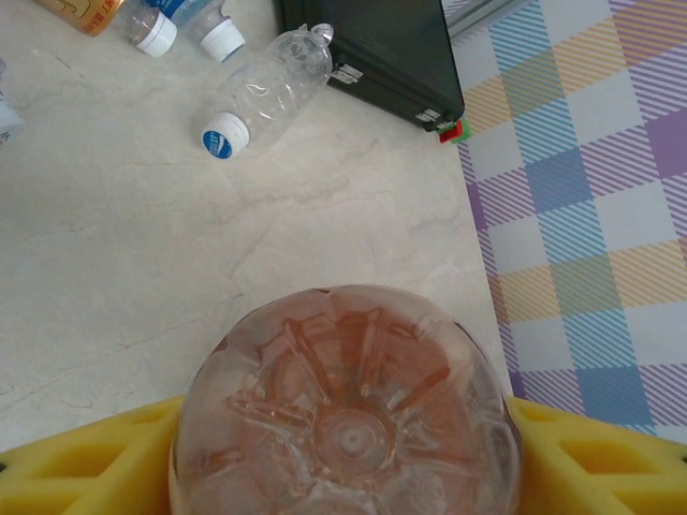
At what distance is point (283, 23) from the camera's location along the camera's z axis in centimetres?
43.5

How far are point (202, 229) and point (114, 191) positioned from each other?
0.07 m

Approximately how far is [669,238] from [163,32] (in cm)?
68.8

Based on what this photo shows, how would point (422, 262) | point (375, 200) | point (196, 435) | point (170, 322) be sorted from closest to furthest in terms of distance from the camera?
point (196, 435)
point (170, 322)
point (375, 200)
point (422, 262)

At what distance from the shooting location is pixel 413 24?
1.773 feet

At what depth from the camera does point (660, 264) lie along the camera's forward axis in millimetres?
609

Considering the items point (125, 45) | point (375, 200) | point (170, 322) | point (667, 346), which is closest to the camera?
point (170, 322)

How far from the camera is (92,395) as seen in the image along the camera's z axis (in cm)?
24.9

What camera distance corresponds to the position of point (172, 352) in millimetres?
289

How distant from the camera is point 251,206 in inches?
14.51

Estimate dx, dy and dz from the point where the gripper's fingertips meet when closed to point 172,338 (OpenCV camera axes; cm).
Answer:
(-11.5, 2.0, 19.9)

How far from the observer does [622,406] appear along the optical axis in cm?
64.5

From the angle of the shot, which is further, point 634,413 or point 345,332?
point 634,413

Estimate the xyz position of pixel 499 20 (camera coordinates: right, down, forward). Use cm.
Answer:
(29.1, -42.7, 74.8)

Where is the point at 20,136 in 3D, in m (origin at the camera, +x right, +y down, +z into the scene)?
(-0.191, -0.074, 0.251)

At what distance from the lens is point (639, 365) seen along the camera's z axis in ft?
2.07

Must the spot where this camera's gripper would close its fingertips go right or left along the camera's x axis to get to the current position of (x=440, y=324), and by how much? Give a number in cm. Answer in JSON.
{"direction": "right", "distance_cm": 1.8}

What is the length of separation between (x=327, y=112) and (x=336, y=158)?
55 mm

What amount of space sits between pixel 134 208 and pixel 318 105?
0.823ft

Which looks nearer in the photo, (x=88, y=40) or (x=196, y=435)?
(x=196, y=435)

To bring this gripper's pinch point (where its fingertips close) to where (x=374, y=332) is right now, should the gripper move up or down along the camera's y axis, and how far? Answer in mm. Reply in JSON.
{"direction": "up", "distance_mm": 22}

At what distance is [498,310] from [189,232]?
614 mm

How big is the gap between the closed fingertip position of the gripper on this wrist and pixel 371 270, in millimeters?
383

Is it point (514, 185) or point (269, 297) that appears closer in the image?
point (269, 297)

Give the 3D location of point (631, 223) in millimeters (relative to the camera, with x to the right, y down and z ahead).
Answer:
(445, -53, 631)

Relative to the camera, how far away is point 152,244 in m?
0.30

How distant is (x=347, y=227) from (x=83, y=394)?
0.946ft
